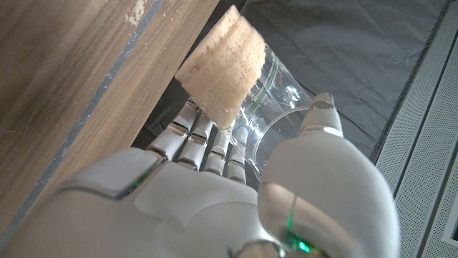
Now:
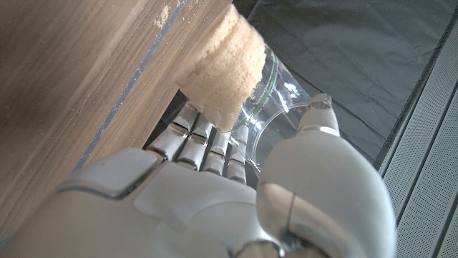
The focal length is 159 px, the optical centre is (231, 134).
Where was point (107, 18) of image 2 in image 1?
[52, 11]
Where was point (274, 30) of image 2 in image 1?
[265, 30]
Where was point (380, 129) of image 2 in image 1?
[371, 131]
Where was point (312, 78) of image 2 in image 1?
[305, 80]
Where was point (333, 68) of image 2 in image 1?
[326, 70]
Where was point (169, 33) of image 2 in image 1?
[147, 31]
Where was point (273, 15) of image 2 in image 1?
[264, 14]
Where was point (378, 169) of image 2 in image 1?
hidden
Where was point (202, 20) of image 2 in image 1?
[187, 17]
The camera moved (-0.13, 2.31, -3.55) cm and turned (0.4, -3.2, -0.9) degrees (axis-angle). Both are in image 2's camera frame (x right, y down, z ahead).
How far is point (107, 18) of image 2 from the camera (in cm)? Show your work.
Same point in image 1: (52, 11)
Lens distortion: small, but non-square pixels can throw off triangulation
Depth ≈ 17.3 cm
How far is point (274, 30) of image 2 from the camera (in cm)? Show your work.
Same point in image 1: (265, 30)
Lens distortion: small, but non-square pixels can throw off triangulation
Depth ≈ 60.4 cm
